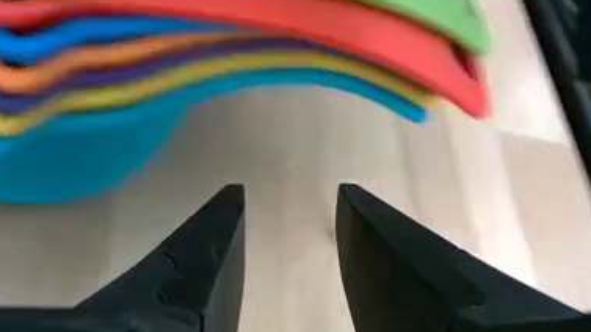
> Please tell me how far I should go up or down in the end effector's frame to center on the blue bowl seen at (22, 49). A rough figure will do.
0.04 metres up
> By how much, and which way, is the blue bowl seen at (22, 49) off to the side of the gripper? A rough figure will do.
0.04 metres to the left
